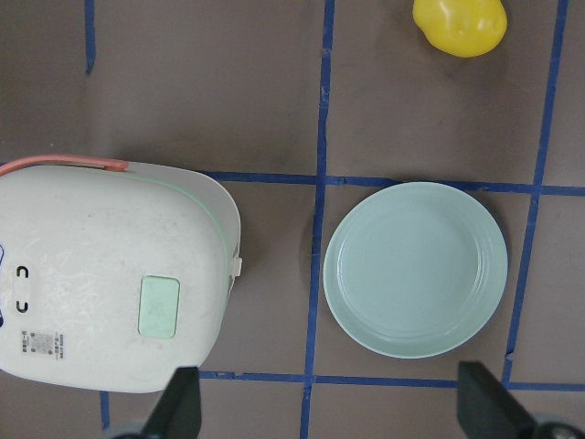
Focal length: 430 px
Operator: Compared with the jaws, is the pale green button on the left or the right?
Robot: Left
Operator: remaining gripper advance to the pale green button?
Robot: 13.6 cm
